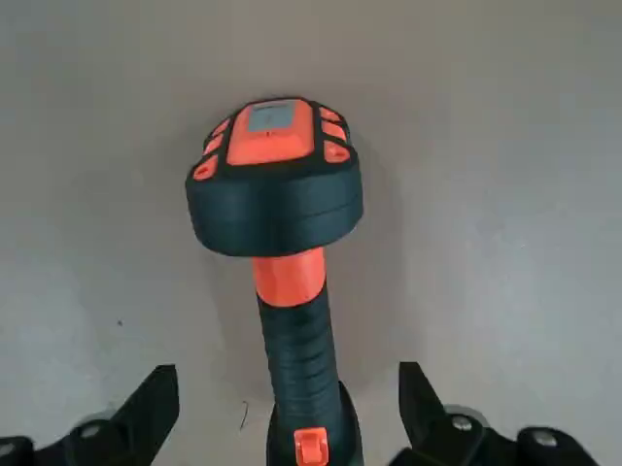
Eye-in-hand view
Q: Vertically, in the tool's frame, how far is it from the tool tip's line to the orange-handled black barcode scanner at x=275, y=191, in mm? Roughly is fine. Tell me briefly.
A: I'd say 72 millimeters up.
Q: What's the sideways correction so the jaws line up with the orange-handled black barcode scanner at x=275, y=191, in mm? Roughly is fine. Tell me briefly.
A: Best guess: 4 millimeters to the left.
